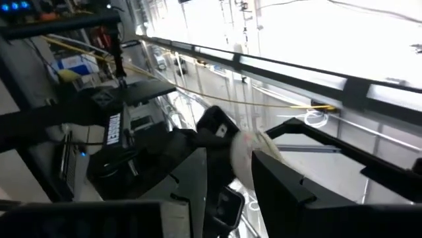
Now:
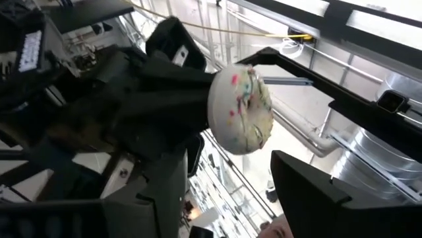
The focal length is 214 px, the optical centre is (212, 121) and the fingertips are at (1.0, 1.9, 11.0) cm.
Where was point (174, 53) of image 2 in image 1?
[216, 129]
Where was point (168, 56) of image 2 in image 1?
[212, 132]
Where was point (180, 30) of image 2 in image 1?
[221, 114]
